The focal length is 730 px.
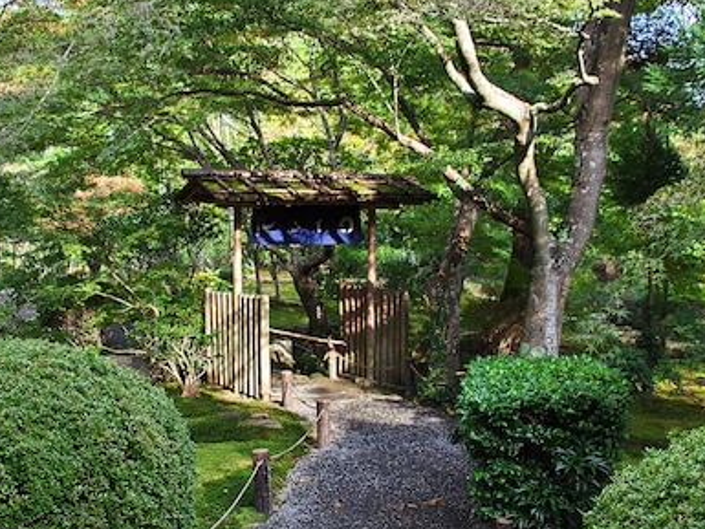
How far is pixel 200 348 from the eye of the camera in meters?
10.3

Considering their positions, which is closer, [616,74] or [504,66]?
[616,74]

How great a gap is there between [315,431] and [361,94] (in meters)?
5.73

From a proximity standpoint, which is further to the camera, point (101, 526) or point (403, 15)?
point (403, 15)

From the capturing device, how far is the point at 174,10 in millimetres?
7663

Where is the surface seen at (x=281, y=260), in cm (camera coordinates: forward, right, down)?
(1408, -140, -7)

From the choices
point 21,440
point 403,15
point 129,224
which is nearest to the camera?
point 21,440

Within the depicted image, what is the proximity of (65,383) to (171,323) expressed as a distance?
707 cm

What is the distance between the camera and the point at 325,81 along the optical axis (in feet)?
42.6

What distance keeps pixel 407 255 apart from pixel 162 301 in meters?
7.62

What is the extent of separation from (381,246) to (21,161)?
8.11 meters

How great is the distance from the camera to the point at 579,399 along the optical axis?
5178mm

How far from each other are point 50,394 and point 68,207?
780 cm

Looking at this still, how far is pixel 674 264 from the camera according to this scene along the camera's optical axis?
431 inches

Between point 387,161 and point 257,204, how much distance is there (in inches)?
189

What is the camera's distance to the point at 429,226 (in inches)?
501

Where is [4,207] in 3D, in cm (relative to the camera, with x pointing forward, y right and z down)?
(1008, -500, -82)

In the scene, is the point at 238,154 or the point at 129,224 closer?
the point at 129,224

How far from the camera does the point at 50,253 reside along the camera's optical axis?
10267 mm

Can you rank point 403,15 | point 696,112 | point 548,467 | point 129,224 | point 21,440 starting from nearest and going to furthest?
1. point 21,440
2. point 548,467
3. point 403,15
4. point 696,112
5. point 129,224

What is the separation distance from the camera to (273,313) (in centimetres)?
1769

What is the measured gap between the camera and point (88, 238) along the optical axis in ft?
32.5

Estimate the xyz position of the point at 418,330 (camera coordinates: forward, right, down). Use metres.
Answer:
(14.54, 1.28, 1.31)
